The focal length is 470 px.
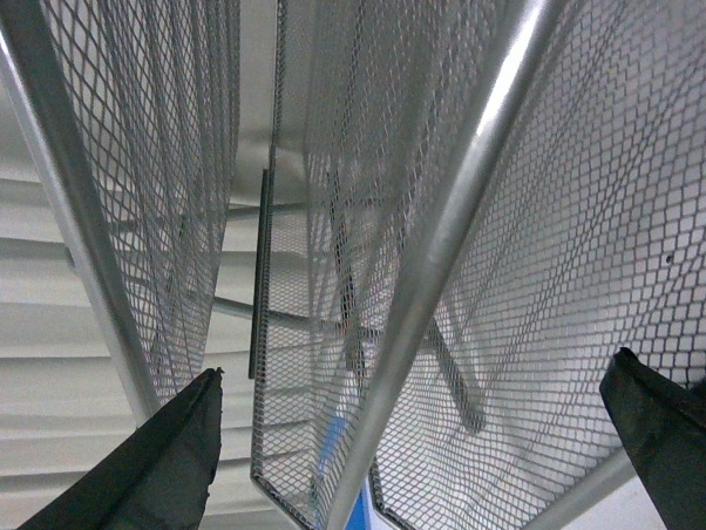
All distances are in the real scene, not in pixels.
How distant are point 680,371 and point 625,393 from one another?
0.018 meters

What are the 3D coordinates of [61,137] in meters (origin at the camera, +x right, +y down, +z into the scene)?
(-0.053, -0.023, 0.085)

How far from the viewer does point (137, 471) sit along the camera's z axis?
0.228 ft

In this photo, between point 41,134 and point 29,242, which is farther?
point 29,242

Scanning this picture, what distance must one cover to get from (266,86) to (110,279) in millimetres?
338

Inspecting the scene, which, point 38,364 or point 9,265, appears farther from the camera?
point 38,364

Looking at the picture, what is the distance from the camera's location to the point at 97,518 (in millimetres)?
61

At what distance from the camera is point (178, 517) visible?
0.265 ft

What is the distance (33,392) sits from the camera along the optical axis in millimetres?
582

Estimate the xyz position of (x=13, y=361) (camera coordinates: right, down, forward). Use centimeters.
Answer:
(-39.8, 11.4, 54.5)

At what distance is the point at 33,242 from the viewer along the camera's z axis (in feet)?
1.482

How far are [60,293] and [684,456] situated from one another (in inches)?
22.01

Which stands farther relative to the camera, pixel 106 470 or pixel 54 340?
pixel 54 340

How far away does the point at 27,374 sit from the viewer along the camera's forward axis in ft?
1.841

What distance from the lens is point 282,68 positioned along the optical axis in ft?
1.233

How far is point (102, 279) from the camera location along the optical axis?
0.337 feet
